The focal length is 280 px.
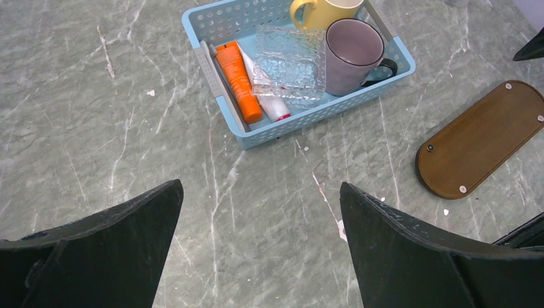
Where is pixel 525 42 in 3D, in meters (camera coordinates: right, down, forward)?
(0.529, -0.237, 0.572)

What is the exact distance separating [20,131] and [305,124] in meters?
0.413

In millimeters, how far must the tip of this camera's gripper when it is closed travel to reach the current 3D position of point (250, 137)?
212

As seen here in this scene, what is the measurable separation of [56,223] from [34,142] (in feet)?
0.409

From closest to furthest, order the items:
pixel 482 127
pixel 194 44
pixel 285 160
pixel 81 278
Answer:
pixel 81 278 → pixel 194 44 → pixel 285 160 → pixel 482 127

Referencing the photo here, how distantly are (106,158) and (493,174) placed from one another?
24.52 inches

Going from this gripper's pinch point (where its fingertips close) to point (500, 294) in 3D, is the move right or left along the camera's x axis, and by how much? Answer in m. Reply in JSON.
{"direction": "right", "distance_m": 0.048}

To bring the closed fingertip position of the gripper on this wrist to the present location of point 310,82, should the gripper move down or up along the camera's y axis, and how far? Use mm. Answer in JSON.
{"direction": "up", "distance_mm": 130}

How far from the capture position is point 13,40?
1.417 ft

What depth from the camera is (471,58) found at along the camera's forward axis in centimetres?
54.1

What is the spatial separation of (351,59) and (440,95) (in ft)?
0.650

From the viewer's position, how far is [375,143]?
0.458m

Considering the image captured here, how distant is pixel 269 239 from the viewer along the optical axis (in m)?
0.392

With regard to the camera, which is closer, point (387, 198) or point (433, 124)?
point (387, 198)

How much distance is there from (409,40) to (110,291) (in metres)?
0.612

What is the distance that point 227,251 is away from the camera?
1.246ft

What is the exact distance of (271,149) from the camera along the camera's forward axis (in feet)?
1.417

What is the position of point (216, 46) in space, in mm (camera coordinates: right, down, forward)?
(-94, -187, 472)

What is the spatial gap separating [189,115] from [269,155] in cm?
13.9

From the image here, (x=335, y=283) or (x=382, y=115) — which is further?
(x=382, y=115)

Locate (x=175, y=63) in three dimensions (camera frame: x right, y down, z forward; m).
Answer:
(-0.158, -0.152, 0.455)

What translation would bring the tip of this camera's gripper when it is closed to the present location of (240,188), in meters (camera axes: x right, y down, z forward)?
(-0.040, 0.030, 0.259)

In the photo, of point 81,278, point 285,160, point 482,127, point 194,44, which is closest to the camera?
point 81,278

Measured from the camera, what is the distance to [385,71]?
0.422 meters

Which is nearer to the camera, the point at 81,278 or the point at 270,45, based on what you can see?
the point at 81,278

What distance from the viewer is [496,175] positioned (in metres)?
0.468

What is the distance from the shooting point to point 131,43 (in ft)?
1.498
